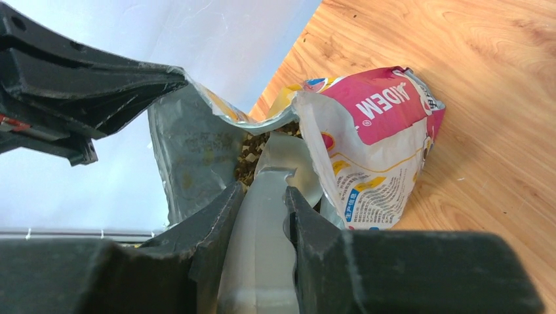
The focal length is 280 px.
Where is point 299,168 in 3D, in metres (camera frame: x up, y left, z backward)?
(-0.008, -0.015, -0.181)

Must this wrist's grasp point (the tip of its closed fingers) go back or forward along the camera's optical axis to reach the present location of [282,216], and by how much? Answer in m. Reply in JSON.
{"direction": "back", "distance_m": 0.033}

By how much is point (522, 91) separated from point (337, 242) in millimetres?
367

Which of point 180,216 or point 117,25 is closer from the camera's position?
point 180,216

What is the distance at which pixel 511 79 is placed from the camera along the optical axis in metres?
0.300

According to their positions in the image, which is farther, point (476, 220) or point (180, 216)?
point (476, 220)

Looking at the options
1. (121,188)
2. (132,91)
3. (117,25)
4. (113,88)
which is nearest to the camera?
(113,88)

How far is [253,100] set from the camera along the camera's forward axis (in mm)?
693

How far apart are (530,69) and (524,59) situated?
0.013m

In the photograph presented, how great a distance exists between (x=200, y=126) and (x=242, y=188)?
0.142 metres

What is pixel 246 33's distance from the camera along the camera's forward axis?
585mm

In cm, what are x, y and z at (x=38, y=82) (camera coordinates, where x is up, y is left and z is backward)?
(3.8, 12.3, -14.4)

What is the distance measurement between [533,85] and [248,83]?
50.8cm

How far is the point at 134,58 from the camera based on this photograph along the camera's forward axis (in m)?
0.528

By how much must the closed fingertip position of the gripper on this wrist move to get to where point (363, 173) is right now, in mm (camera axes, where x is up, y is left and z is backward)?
(4, -75, -70)

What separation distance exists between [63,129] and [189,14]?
42.2 cm

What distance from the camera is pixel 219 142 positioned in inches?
11.06

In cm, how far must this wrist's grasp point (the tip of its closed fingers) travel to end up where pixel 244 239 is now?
4.8

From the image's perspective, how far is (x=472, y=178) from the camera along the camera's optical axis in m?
0.309

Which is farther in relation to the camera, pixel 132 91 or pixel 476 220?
pixel 476 220

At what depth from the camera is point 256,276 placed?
8.8 centimetres

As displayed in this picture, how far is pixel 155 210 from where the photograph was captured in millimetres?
824

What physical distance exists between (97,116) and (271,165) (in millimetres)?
137

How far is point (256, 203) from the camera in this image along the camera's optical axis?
0.410 ft

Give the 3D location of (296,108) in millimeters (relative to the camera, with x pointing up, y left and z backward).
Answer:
(25, -11, -150)

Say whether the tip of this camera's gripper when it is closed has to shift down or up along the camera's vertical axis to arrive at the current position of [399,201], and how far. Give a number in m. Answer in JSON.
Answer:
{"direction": "down", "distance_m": 0.025}

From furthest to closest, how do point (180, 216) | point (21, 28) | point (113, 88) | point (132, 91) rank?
point (180, 216), point (132, 91), point (113, 88), point (21, 28)
